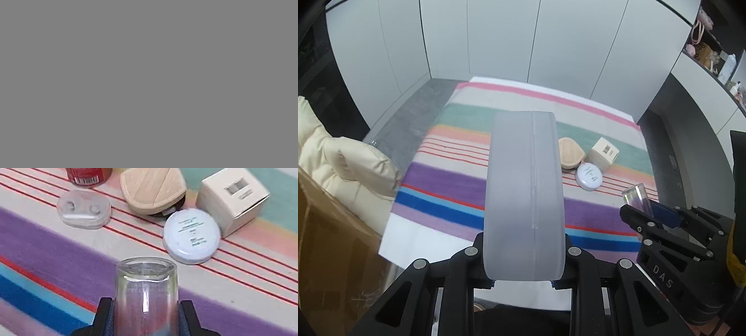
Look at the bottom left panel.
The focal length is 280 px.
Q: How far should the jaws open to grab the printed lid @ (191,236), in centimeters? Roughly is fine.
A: 6
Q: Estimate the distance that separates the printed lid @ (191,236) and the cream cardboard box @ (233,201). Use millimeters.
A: 52
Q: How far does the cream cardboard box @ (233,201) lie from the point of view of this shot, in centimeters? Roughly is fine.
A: 24
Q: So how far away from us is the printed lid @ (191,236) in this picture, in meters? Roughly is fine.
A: 0.26
